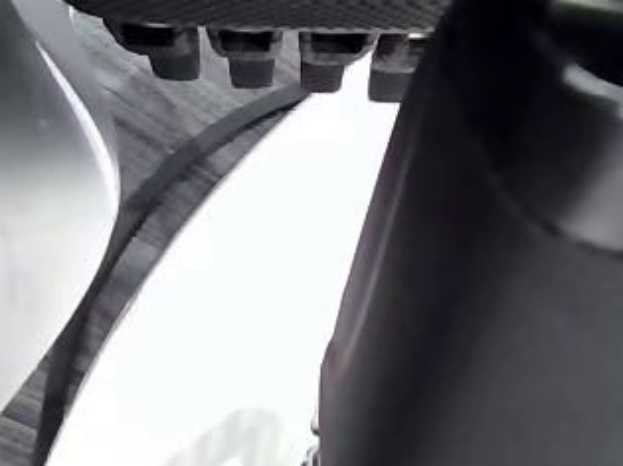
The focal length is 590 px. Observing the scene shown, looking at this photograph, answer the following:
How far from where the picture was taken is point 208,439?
0.977 ft

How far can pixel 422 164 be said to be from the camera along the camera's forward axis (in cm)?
6.8

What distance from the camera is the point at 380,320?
78 millimetres

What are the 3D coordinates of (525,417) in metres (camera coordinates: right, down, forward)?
(0.023, 0.020, 0.068)

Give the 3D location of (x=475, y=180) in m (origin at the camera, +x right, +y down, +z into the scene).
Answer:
(0.017, -0.005, 0.061)

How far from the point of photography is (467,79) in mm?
62

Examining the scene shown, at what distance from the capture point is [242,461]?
305mm

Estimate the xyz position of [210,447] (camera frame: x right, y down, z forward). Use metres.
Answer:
(-0.050, 0.104, 0.299)

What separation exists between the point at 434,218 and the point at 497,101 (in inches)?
0.60

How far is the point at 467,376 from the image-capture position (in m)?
0.068

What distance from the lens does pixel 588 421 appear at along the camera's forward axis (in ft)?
0.219

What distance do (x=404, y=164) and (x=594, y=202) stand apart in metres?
0.023

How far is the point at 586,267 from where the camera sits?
57 millimetres

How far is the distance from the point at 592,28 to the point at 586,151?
12 millimetres

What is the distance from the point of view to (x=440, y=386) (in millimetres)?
71

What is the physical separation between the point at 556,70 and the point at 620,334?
27 millimetres
